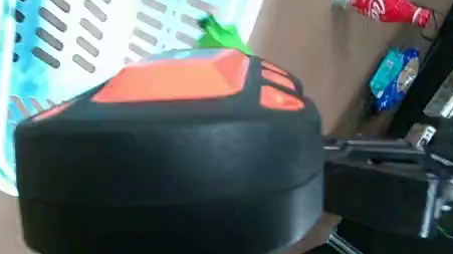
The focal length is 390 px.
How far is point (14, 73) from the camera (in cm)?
43.3
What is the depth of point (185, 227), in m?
0.070
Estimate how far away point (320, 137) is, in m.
0.084
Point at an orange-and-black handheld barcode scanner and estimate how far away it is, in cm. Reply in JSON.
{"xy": [169, 175], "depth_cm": 6.8}
